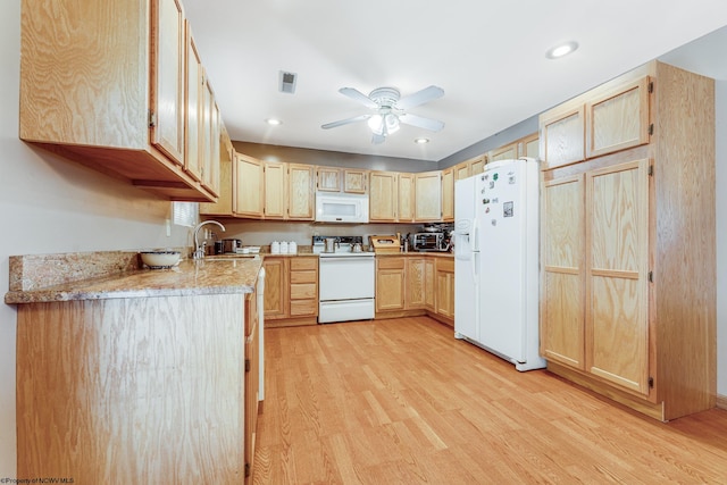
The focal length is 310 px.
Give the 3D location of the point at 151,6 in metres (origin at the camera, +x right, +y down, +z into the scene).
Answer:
(-0.75, -0.84, 1.09)

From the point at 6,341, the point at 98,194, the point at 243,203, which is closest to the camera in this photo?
the point at 6,341

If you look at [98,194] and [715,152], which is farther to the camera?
[715,152]

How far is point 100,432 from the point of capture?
0.99m

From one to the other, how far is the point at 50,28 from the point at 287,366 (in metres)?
2.39

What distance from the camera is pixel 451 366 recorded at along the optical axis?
8.57ft

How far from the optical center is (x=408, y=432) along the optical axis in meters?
1.70

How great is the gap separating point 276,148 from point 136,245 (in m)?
2.86

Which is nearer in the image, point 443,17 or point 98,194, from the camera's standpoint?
point 98,194

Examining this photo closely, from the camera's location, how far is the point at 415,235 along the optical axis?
4844mm

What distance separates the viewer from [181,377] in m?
1.04

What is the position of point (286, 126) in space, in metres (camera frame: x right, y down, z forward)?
(-0.91, -1.37, 3.64)

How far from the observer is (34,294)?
0.92 meters

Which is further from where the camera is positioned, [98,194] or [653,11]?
[653,11]

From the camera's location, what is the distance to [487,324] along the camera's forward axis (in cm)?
291

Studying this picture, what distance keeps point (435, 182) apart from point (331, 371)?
313 centimetres

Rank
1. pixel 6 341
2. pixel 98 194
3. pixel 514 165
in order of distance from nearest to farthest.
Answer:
pixel 6 341 < pixel 98 194 < pixel 514 165

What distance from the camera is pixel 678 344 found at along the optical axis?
6.13 feet

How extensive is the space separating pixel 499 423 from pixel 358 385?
3.11 ft

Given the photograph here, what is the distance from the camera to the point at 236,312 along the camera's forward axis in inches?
43.2

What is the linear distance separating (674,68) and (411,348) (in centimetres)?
279

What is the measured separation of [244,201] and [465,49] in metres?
2.89

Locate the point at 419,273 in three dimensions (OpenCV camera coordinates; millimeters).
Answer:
(780, 425, 4266)
